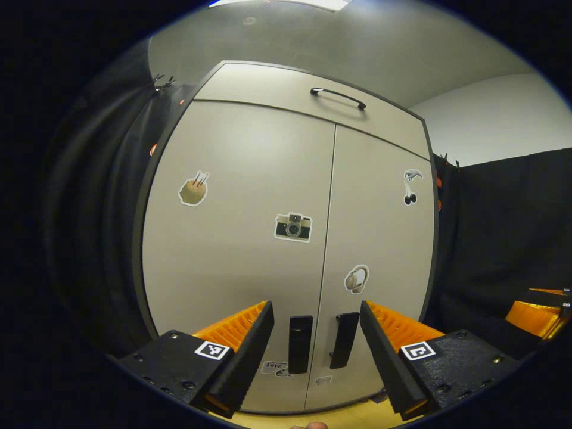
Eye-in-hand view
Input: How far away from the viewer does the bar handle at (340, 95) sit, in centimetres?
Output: 25.9
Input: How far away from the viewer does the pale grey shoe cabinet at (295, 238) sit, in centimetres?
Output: 22.2
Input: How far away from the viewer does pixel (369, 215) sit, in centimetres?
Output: 24.7
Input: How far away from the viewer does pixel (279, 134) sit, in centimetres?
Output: 23.7
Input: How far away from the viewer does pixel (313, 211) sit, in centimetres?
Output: 23.1
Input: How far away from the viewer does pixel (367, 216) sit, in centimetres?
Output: 24.6
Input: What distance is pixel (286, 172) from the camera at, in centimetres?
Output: 23.1
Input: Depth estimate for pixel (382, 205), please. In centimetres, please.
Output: 25.4
